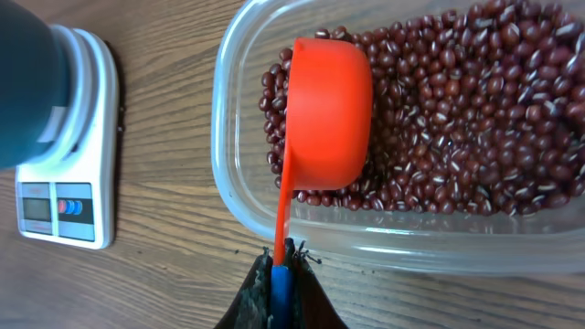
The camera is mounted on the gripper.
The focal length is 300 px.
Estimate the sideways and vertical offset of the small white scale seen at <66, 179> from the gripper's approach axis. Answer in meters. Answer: Left: 0.221 meters / down: 0.063 meters
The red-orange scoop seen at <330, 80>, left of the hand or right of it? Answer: Right
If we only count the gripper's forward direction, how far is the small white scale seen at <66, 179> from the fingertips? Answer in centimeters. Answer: Approximately 18.3 centimeters
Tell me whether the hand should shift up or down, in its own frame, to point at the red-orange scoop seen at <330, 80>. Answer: Up
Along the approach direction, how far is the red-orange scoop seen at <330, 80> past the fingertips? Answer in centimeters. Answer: Approximately 2.9 centimeters
